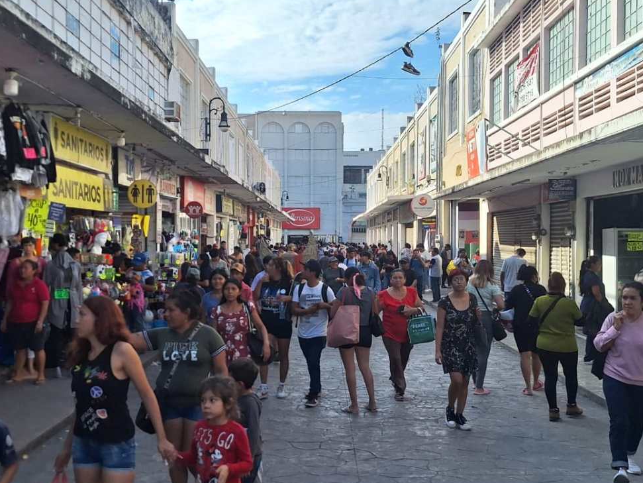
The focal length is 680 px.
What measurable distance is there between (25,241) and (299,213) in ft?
169

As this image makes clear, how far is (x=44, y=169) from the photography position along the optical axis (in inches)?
345

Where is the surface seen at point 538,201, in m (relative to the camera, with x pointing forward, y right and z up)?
(18.40, 5.82, 1.07)

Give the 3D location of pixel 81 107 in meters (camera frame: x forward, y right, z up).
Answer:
(9.62, -3.46, 1.93)

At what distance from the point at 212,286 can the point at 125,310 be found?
12.8ft

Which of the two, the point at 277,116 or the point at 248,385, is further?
the point at 277,116

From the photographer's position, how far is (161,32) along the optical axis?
17327 millimetres

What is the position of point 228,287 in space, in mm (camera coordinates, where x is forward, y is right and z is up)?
(6535, -900, -443)

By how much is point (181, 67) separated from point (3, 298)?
502 inches

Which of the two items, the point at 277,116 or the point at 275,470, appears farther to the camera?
the point at 277,116

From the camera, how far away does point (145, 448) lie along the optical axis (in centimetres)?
627

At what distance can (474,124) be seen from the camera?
23353mm

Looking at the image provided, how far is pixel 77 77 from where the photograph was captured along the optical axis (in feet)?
24.9

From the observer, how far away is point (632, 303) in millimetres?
5510

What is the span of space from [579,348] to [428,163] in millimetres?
21351

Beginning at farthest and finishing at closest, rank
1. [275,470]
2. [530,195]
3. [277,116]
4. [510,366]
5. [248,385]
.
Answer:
1. [277,116]
2. [530,195]
3. [510,366]
4. [275,470]
5. [248,385]

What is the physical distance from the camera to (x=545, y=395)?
847 cm

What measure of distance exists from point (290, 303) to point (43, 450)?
3023 millimetres

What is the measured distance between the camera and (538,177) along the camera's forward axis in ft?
53.0

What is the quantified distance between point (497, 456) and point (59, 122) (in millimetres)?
7721

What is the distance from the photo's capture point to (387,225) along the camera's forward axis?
5300cm

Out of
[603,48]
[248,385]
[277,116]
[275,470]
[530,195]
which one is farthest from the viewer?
[277,116]

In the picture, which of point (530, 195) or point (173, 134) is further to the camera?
point (530, 195)
